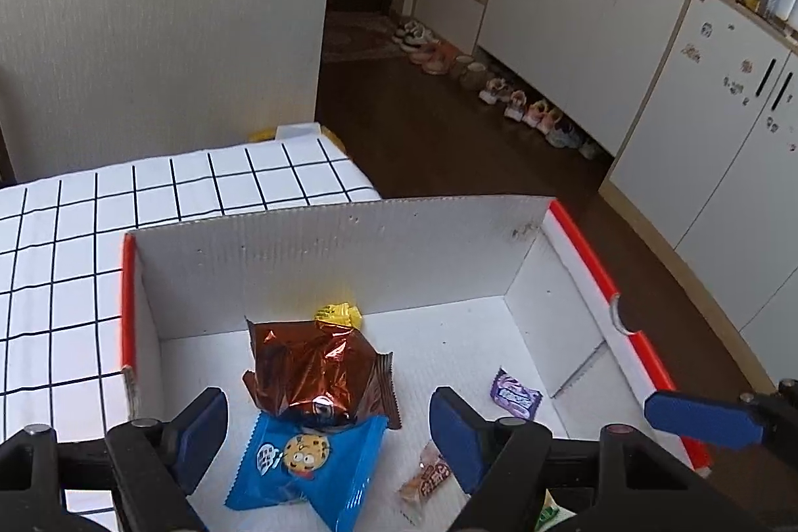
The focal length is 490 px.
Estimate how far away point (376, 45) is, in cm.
243.3
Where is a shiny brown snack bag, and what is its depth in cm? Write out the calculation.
Location: (318, 374)
Edge pixels: (322, 321), (322, 428)
Size in pixels = 428 - 321 = 107 px
Actual size ~ 6.1 cm
Distance from the camera = focal length * actual size / size in pixels = 490 * 6.1 / 107 = 27.9 cm
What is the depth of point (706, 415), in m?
0.147
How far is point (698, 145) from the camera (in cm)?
129.0
